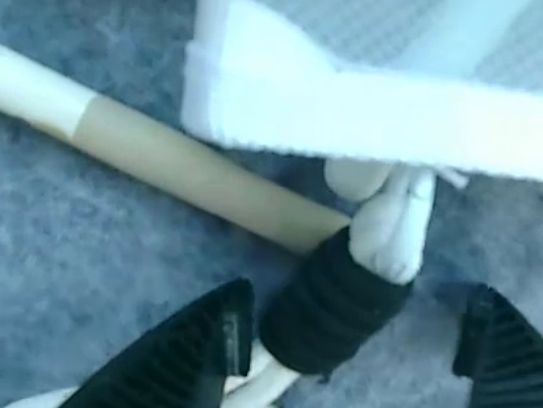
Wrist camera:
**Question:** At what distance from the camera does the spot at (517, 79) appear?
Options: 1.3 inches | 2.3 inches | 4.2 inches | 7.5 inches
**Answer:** 4.2 inches

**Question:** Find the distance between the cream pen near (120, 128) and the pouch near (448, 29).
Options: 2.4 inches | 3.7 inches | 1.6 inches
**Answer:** 2.4 inches

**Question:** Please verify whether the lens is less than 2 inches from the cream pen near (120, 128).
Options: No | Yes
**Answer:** No

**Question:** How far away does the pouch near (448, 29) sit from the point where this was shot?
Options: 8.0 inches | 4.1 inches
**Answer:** 4.1 inches

